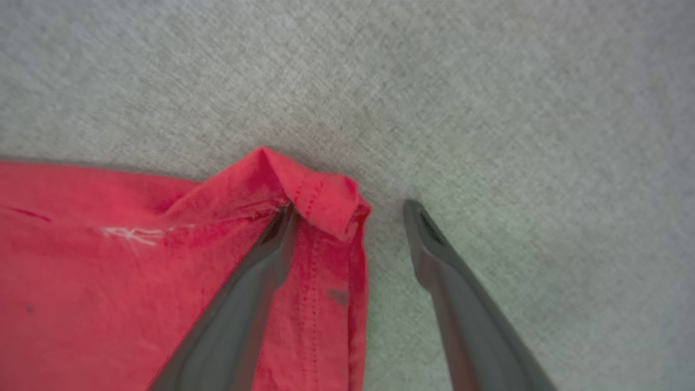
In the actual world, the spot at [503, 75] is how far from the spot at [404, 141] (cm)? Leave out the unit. 3.6
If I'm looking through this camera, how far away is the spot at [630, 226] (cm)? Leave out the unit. 10.5
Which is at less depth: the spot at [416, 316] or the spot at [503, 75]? spot at [503, 75]
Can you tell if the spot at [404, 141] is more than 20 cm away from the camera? nope
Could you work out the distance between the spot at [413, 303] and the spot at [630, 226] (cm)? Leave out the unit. 9.6
